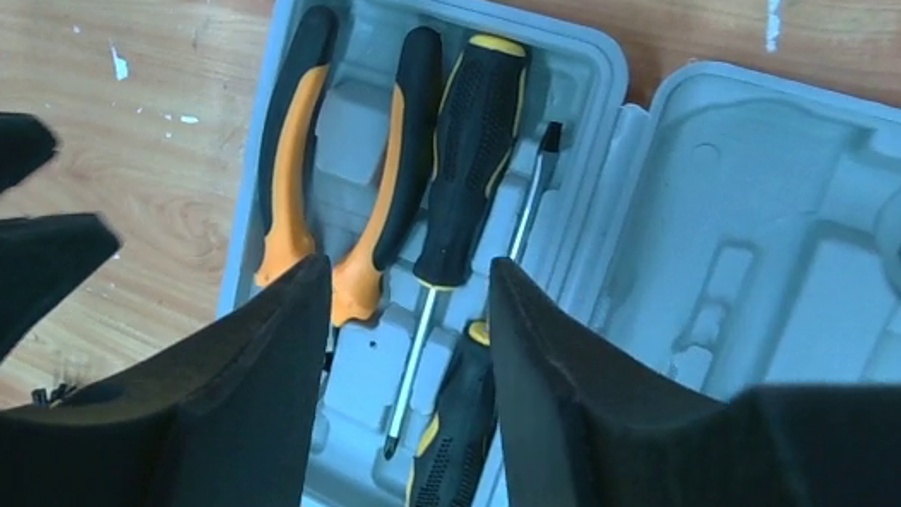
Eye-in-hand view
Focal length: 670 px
**Question:** If the jaws kept going straight ahead, would they pass within 10 millimetres of the black-and-yellow screwdriver at x=485, y=88? Reply YES or NO.
**Answer:** NO

**Question:** What's the camera depth reading for the black-and-yellow screwdriver at x=485, y=88?
**Answer:** 202 millimetres

